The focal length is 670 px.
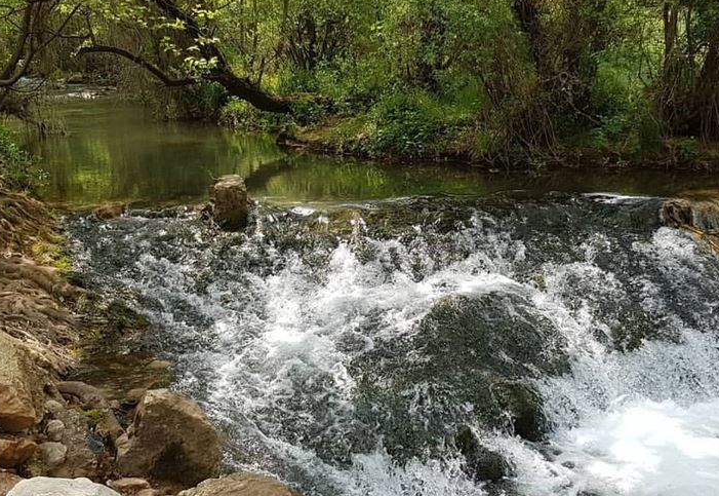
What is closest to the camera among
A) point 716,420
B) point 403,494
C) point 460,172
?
point 403,494

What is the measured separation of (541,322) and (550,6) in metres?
6.71

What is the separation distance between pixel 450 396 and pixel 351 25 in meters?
13.5

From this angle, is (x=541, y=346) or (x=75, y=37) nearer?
(x=541, y=346)

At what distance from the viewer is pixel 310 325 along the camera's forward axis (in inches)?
258

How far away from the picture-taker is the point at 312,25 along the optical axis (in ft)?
59.6

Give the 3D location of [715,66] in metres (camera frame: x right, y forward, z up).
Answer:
(5.74, 10.87, 2.92)

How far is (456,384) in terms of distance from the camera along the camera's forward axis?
5.51m

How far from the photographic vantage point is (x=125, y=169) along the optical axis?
12461 millimetres

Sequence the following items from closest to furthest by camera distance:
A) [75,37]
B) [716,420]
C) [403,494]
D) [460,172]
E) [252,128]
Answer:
[403,494]
[716,420]
[75,37]
[460,172]
[252,128]

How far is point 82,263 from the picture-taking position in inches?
296

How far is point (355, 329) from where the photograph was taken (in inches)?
252

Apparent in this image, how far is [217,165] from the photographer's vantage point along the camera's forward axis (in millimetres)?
13043

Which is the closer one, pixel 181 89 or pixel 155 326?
pixel 155 326

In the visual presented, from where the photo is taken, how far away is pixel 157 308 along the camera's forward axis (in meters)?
6.81

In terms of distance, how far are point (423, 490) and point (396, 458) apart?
31 cm

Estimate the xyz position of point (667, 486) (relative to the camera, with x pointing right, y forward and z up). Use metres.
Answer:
(2.23, 4.86, -1.73)

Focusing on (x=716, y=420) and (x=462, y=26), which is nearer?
(x=716, y=420)

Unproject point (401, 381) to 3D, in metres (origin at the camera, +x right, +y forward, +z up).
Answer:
(0.35, 5.54, -1.10)

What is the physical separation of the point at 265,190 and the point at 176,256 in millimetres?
3311

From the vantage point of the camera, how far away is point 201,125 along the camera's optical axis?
62.1ft

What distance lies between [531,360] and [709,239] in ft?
11.3

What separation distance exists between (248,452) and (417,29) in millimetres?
9580
